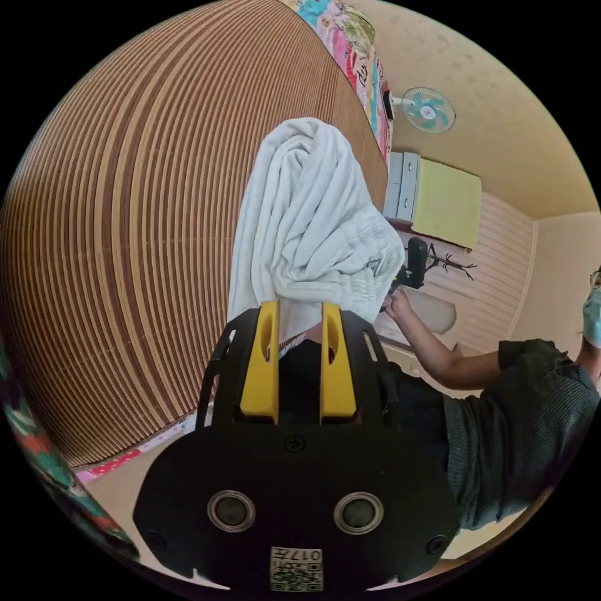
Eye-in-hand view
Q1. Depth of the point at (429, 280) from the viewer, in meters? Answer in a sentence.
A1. Along the camera's viewing axis, the point at (429, 280) is 2.043 m out.

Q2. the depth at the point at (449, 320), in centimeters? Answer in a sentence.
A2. The estimated depth of the point at (449, 320) from the camera is 206.9 cm.

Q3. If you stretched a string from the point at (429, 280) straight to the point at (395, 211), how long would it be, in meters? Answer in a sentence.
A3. The point at (429, 280) and the point at (395, 211) sit about 1.078 m from each other.

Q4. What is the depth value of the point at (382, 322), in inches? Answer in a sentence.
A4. The z-distance from the camera to the point at (382, 322) is 100.0 in.

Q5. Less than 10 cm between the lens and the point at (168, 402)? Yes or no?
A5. no

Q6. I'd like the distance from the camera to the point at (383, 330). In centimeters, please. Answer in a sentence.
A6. From the lens, the point at (383, 330) is about 256.6 cm away.

